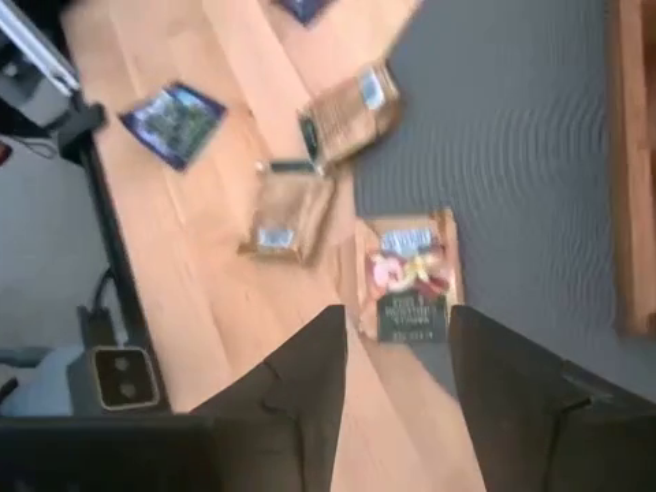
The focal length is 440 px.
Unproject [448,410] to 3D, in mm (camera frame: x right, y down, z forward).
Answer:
(67, 91, 239)

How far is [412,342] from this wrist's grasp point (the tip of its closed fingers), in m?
0.15

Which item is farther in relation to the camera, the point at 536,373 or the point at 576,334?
the point at 576,334

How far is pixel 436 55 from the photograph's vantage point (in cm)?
29.2

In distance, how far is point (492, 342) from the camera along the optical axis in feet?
0.27

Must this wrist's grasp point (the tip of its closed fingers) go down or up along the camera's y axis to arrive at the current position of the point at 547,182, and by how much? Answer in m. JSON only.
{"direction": "up", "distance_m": 0.055}

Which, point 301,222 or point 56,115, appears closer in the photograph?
point 301,222

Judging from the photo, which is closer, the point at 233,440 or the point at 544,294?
the point at 233,440

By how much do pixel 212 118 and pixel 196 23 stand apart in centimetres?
10.8

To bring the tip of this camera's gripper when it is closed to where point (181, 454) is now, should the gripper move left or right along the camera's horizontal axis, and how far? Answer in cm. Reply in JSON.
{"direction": "left", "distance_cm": 3.0}

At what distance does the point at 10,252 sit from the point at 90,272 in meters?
1.81

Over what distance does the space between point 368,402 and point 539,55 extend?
0.768 feet

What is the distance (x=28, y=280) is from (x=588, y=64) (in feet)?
6.54

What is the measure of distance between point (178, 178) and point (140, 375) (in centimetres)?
15.5

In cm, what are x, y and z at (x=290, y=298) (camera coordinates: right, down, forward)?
(-2.4, 3.5, 29.9)

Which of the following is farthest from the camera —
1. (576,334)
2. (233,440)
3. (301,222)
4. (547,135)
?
(301,222)

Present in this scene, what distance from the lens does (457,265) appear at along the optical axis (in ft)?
0.81

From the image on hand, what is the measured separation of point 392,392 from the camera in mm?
254

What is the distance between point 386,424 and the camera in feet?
0.83

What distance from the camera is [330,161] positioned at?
11.70 inches

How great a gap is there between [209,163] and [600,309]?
0.951ft

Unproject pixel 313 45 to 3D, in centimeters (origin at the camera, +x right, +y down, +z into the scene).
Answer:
(-1.0, -15.3, 34.2)

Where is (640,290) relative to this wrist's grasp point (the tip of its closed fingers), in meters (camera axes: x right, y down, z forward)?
(0.109, -0.001, 0.063)

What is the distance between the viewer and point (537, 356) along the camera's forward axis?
2.95 inches

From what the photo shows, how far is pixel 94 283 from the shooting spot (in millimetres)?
367

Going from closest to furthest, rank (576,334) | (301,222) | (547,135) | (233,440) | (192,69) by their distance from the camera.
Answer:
(233,440), (576,334), (547,135), (301,222), (192,69)

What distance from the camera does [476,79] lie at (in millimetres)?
276
